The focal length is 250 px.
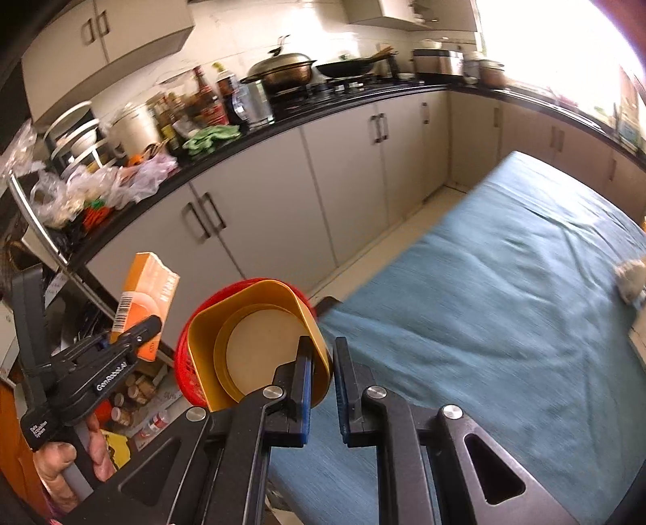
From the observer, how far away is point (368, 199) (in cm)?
107.0

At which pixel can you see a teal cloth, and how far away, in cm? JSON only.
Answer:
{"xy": [505, 283], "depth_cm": 18.7}

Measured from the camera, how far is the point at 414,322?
186mm

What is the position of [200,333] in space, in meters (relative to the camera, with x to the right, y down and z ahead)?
(-0.064, 0.029, 0.121)

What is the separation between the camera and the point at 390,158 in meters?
1.022

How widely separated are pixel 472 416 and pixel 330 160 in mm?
880

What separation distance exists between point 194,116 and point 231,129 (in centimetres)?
25.8

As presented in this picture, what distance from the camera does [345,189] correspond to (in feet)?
3.119

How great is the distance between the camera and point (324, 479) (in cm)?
12.3

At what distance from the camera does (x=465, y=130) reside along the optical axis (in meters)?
1.140

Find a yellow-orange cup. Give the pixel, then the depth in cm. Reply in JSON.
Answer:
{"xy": [250, 347], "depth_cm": 12.4}

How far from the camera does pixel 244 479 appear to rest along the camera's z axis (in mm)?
40

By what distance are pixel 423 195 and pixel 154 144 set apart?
4.666ft

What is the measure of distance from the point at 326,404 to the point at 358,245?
1.075m

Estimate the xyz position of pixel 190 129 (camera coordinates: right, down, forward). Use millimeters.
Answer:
(-434, -508, 648)

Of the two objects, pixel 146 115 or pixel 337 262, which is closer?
pixel 146 115

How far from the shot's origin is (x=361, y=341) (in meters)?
0.187

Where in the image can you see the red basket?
[190,364]

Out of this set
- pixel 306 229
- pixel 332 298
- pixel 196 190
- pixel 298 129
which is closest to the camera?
pixel 332 298

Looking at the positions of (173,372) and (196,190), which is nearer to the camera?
(196,190)
